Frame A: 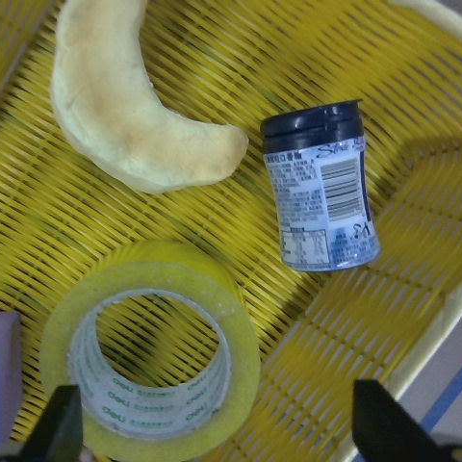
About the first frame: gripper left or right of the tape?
Right
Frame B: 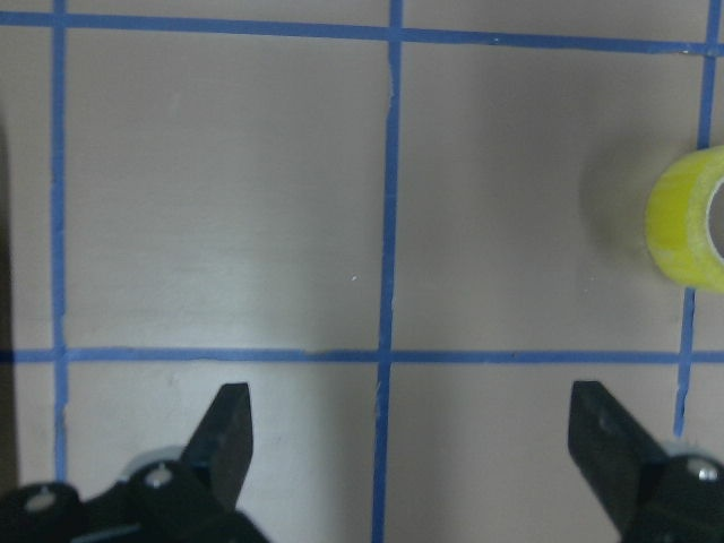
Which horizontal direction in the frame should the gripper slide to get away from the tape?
Left
